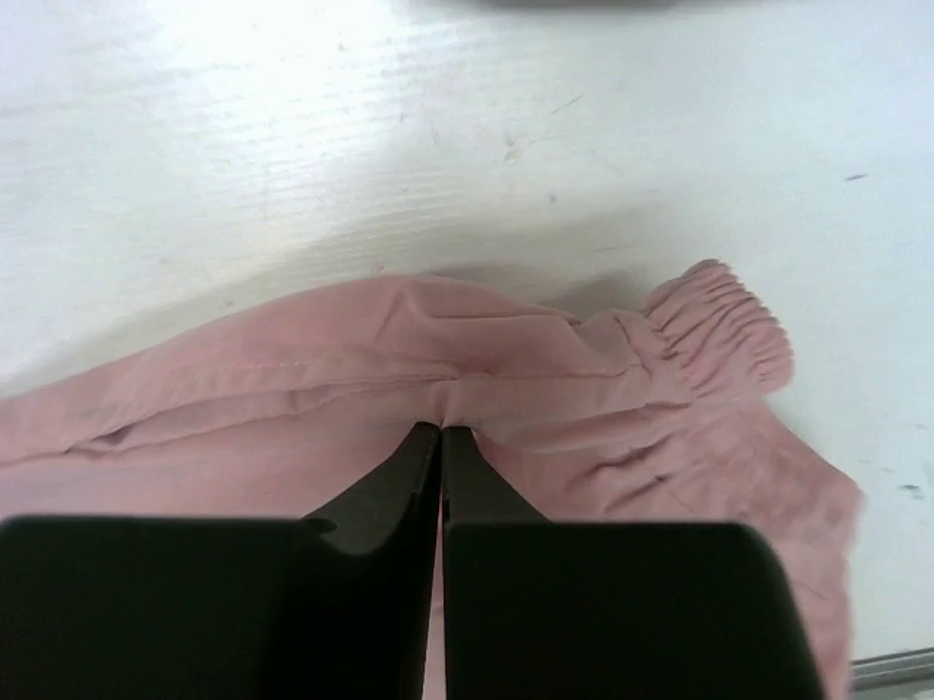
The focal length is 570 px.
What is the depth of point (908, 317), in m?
0.255
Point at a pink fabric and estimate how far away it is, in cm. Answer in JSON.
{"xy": [618, 414], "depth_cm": 18.7}
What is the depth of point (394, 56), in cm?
19.9
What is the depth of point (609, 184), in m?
0.223
